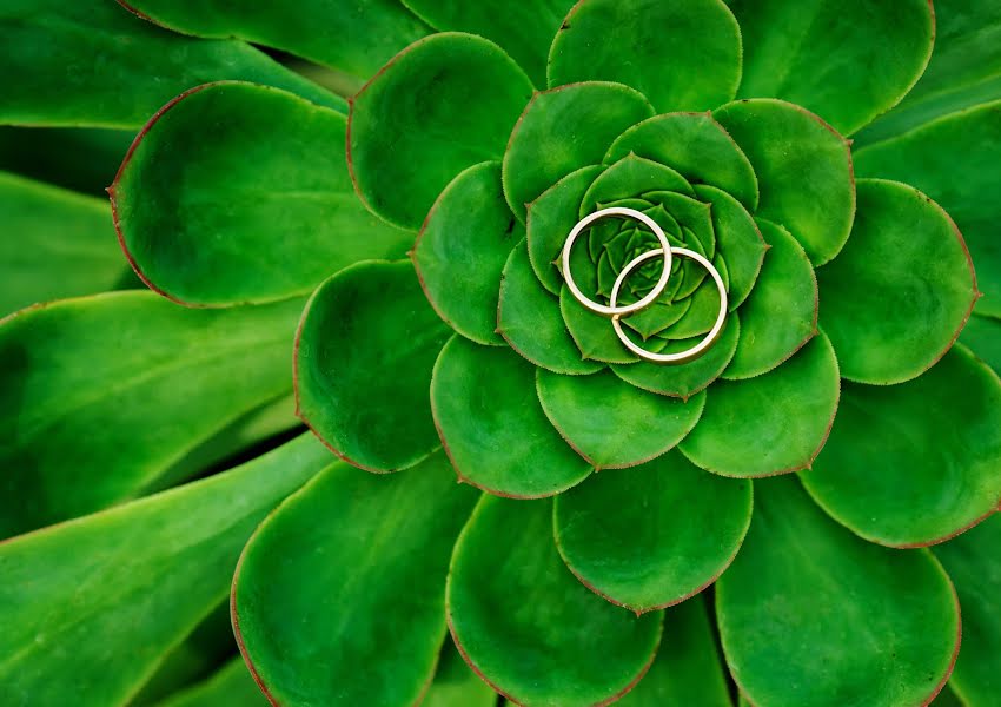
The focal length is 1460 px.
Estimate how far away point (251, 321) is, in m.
0.298
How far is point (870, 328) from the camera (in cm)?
27.0
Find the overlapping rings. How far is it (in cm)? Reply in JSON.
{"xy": [651, 293], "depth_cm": 27.2}
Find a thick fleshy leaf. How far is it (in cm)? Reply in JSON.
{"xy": [243, 198], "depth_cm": 28.1}
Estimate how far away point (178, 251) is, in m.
0.274
